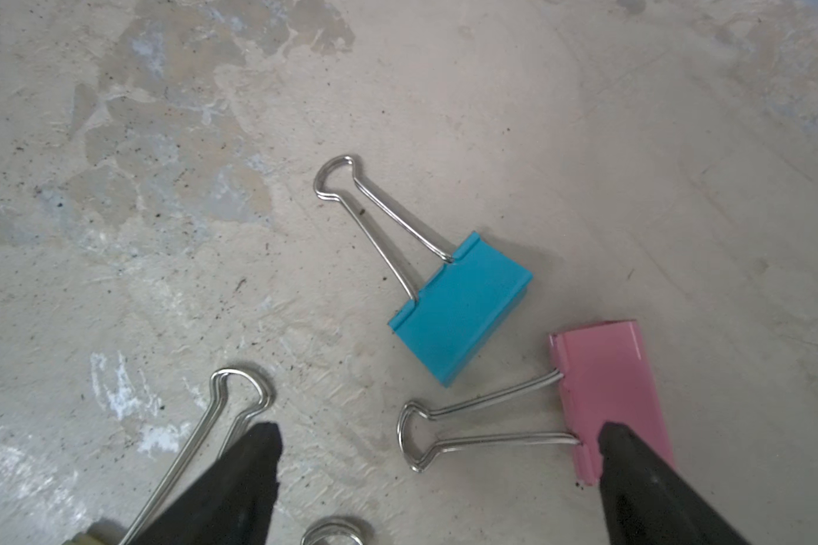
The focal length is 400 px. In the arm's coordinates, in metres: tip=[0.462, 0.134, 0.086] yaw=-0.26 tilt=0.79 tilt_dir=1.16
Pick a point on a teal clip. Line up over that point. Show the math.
Teal clip: at (460, 308)
Spot straight below the gripper: (418, 416)
Gap right in the image ≈ 0.013 m
Gap up in the image ≈ 0.037 m
Image right, in the arm's axes = (cos(yaw), sin(yaw)) = (cos(-0.26), sin(-0.26)) = (0.966, -0.257)
Image up, in the arm's axes = (-sin(yaw), cos(yaw)) = (0.257, 0.966)
Move = gap right · image right + gap up · image up = 0.013 · (0.966, -0.257) + 0.037 · (0.257, 0.966) = (0.022, 0.032) m
New position = tip + move = (0.462, 0.134) + (0.022, 0.032) = (0.484, 0.166) m
Distance to move = √(0.022² + 0.032²) = 0.039 m
Lined up already (within 0.02 m)? 0.039 ≥ 0.02, so no
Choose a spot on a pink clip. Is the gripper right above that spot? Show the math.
Pink clip: at (610, 387)
Spot straight below the gripper: (418, 416)
Gap right in the image ≈ 0.070 m
Gap up in the image ≈ 0.010 m
Image right, in the arm's axes = (cos(yaw), sin(yaw)) = (cos(-0.26), sin(-0.26)) = (0.966, -0.257)
Image up, in the arm's axes = (-sin(yaw), cos(yaw)) = (0.257, 0.966)
Move = gap right · image right + gap up · image up = 0.070 · (0.966, -0.257) + 0.010 · (0.257, 0.966) = (0.070, -0.008) m
New position = tip + move = (0.462, 0.134) + (0.070, -0.008) = (0.532, 0.126) m
Distance to move = √(0.070² + (-0.008)²) = 0.070 m
Lined up (within 0.02 m)? 0.070 ≥ 0.02, so no
